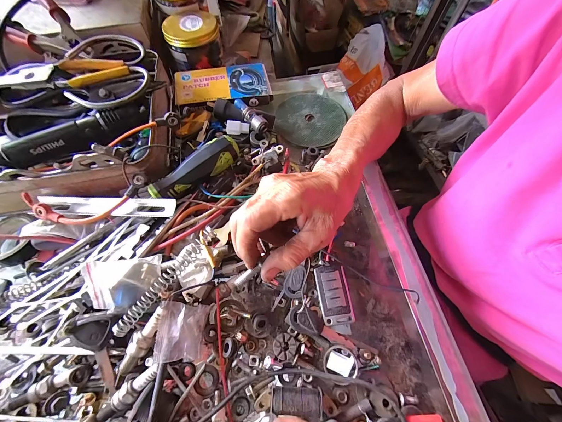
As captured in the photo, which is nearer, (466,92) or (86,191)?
(466,92)

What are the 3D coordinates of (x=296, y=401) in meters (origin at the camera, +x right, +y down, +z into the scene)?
(0.013, 0.159, 0.200)

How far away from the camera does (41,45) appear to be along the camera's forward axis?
0.309 m

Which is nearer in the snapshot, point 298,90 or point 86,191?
point 86,191

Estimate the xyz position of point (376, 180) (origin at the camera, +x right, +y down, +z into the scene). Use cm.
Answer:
(12.7, -4.1, 32.1)

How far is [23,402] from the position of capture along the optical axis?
8.14 inches

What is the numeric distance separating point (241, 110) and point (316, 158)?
121 millimetres

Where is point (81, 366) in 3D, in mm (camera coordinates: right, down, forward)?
(-178, 139, 215)

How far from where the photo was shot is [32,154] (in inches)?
10.00

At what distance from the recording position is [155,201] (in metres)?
0.254

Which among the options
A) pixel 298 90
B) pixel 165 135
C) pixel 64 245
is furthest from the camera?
pixel 298 90

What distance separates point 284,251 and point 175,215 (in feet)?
0.452

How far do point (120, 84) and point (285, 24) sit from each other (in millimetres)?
2193

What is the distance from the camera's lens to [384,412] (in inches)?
8.05

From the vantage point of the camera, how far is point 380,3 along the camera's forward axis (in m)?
1.071

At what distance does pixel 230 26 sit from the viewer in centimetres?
63.4

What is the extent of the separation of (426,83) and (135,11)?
1.404ft

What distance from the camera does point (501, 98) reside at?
0.218 metres

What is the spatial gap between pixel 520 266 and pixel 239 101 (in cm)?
35.4

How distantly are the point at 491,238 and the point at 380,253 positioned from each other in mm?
101

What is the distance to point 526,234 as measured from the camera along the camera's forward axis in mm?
206

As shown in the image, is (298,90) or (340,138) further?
(298,90)

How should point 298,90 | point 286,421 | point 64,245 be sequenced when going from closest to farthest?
point 286,421 → point 64,245 → point 298,90
